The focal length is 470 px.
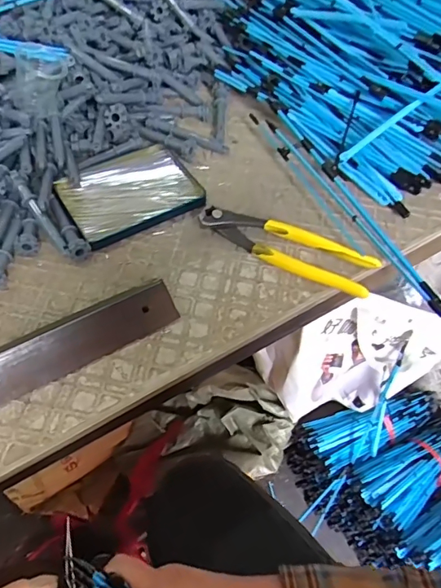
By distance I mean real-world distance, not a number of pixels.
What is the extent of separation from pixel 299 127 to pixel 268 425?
1.970ft

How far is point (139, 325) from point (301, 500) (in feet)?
2.682

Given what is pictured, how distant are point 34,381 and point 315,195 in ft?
1.033

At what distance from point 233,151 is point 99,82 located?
0.166 metres

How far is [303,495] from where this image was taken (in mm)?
1014

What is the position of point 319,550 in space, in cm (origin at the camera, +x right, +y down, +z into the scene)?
(10.0, 26.0, 46.3)

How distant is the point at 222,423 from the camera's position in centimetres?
96.2

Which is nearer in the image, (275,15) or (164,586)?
(164,586)

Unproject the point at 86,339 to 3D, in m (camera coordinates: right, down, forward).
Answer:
(-0.104, 0.035, 0.356)

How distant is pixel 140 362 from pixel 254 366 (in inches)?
25.70

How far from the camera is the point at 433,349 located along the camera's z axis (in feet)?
2.518

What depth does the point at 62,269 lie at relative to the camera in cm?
40.9

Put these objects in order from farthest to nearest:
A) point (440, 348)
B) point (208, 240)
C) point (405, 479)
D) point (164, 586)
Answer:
point (405, 479)
point (440, 348)
point (208, 240)
point (164, 586)

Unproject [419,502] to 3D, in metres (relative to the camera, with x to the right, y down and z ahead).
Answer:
(0.367, 0.386, 0.861)

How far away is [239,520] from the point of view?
485 mm

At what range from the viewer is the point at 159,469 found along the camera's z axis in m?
0.942

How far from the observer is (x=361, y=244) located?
449 millimetres

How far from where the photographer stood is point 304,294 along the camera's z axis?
1.343ft

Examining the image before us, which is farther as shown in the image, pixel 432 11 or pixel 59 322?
pixel 432 11

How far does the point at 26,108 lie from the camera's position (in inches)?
18.38

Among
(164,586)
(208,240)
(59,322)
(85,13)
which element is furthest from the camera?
(85,13)

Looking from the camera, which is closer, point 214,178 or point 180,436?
point 214,178

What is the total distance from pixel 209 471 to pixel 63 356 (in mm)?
249
